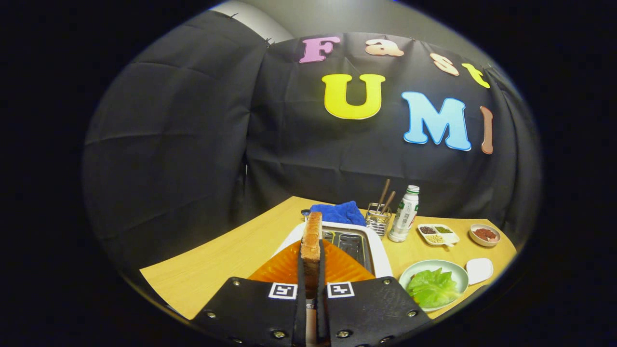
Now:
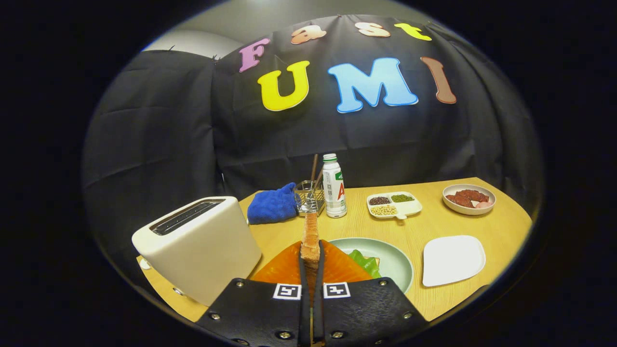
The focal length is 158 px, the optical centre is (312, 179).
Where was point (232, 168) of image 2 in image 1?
[264, 164]
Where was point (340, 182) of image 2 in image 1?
[415, 213]
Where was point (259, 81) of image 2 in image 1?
[324, 79]
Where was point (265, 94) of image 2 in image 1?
[329, 96]
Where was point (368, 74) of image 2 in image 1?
[438, 111]
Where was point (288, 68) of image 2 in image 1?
[361, 77]
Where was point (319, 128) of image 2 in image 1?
[382, 149]
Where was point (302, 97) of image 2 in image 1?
[373, 113]
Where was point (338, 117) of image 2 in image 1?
[402, 145]
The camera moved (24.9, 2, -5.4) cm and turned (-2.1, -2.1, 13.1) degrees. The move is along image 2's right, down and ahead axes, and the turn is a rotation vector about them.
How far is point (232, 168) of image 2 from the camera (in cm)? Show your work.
Match in image 1: (264, 164)
Lens distortion: too large to triangulate
Depth: about 90.8 cm
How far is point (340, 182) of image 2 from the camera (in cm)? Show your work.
Match in image 1: (415, 213)
Lens distortion: too large to triangulate
Depth: about 42.5 cm
